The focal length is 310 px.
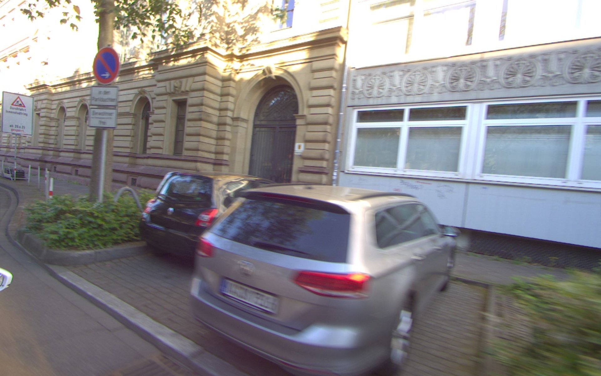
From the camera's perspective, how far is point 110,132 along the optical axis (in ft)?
18.4

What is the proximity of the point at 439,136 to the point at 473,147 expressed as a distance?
3.07 ft

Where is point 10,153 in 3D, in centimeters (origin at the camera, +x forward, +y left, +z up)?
(2870, 2712, 386)

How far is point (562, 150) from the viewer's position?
683cm

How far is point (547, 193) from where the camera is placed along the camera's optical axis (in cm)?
677

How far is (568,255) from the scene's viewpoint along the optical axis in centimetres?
672

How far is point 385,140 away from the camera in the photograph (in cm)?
904

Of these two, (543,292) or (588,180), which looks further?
(588,180)

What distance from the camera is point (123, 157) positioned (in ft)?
49.0

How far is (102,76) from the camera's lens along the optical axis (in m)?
5.08

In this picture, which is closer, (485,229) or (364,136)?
(485,229)

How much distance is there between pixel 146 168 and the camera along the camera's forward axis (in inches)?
514

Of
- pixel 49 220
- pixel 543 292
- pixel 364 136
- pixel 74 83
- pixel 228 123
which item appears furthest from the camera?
pixel 74 83

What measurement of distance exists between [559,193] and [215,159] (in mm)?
10468

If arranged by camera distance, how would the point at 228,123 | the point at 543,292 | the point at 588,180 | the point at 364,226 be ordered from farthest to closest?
the point at 228,123 > the point at 588,180 > the point at 543,292 > the point at 364,226

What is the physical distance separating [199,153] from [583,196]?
11.0 m

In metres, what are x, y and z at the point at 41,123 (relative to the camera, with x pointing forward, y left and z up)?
(20.14, 17.01, 4.59)

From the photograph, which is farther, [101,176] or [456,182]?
[456,182]

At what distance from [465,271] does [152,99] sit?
45.1ft

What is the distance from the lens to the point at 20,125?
16.1 metres

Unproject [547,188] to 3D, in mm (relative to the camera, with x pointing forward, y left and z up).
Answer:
(6744, -5362, 169)

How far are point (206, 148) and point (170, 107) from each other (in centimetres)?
268

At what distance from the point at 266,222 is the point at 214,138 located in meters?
10.4
